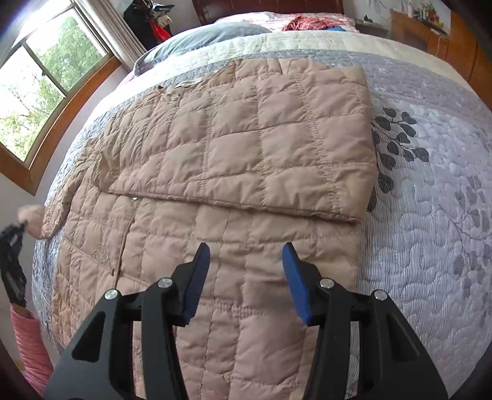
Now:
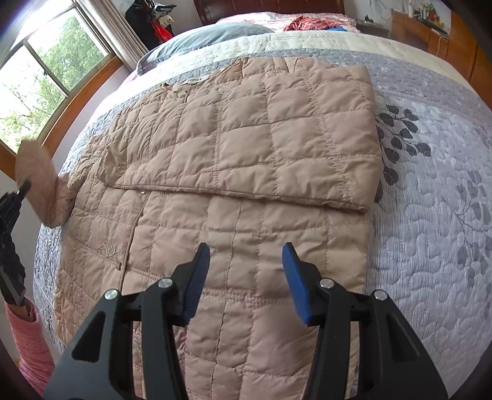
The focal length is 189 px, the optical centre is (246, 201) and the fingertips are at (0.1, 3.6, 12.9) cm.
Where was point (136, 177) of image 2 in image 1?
[128, 183]
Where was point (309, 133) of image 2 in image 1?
[300, 139]
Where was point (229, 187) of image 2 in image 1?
[216, 197]
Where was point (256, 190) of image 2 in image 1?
[243, 200]
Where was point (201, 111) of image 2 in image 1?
[191, 117]
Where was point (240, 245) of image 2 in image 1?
[227, 256]
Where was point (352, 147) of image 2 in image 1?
[344, 155]
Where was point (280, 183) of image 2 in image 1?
[268, 193]
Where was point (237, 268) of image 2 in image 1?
[224, 279]
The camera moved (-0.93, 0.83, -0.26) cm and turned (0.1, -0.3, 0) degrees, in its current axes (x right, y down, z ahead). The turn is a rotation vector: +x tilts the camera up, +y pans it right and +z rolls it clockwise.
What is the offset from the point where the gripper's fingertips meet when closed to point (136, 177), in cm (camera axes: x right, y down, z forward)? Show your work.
Same point in image 1: (128, 183)
Lens distortion: too large to triangulate
Depth ≈ 21.7 cm
Right of the camera ≈ -14.5 cm
Down from the camera ≈ -3.3 cm
From the fingertips = (right, down, depth) - fingertips = (-14.5, -3.3, 21.7) - (0.1, 3.6, 12.9) = (-14.6, -6.9, 8.8) cm
If I closed now, would that point be between the fingertips? no
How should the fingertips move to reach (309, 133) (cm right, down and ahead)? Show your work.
Same point in image 1: (300, 139)
Lens distortion: small
Corrected for the turn = (300, 139) rotated by (-0.1, 0.3, 0) degrees = (301, 139)
Shift in x = 301 - 309 = -8 px, too small to triangulate
Depth ≈ 15.2 cm
Right of the camera ≈ 5.6 cm
Down from the camera ≈ -6.1 cm
From the fingertips = (right, down, depth) - fingertips = (5.6, -6.1, 15.2) - (0.1, 3.6, 12.9) = (5.5, -9.7, 2.3) cm
If I closed now, would that point be between the fingertips? no
